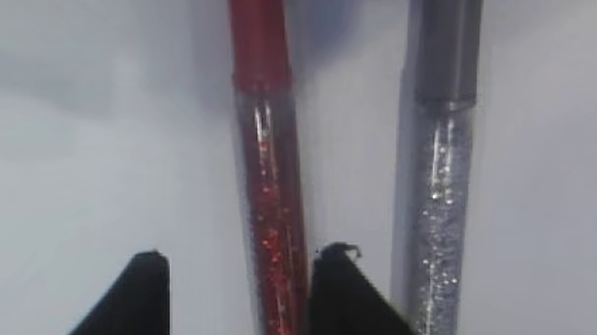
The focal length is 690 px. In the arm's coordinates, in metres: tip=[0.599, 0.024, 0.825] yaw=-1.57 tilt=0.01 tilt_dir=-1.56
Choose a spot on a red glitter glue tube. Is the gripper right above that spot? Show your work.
Red glitter glue tube: pixel (263, 89)
Spot straight below the gripper: (236, 167)
Gap right in the picture: about 0.006 m
Gap up in the picture: about 0.022 m
Picture right, in the arm's axes = (cos(yaw), sin(yaw)) = (cos(-1.57), sin(-1.57)) = (0.001, -1.000)
Picture up, in the arm's axes = (-sin(yaw), cos(yaw)) = (1.000, 0.001)
Move = gap right * picture right + gap up * picture up = 0.006 * (0.001, -1.000) + 0.022 * (1.000, 0.001) = (0.022, -0.006) m
New position = tip + move = (0.599, 0.024) + (0.022, -0.006) = (0.621, 0.018) m
Distance to move = sqrt(0.022^2 + (-0.006)^2) = 0.023 m
Lined up (within 0.02 m)? 0.023 >= 0.02, so no
